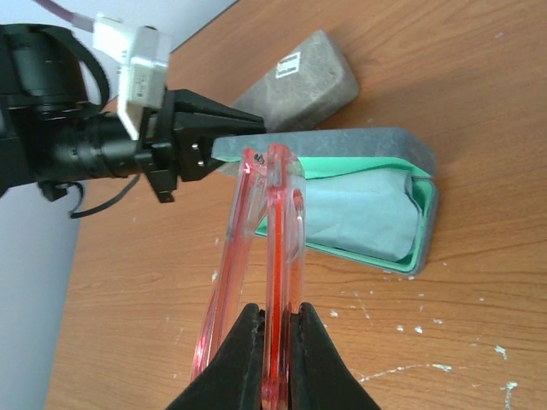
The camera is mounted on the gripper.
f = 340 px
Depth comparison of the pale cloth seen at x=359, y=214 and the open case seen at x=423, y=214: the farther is the pale cloth.
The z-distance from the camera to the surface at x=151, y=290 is 43.7 cm.
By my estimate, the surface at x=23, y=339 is 61.3 cm from the camera.
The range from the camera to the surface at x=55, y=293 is 66.3 cm.
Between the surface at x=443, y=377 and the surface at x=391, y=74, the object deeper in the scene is the surface at x=391, y=74.
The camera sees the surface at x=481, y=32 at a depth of 23.9 cm.
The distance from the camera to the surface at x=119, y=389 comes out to 43.0 cm.
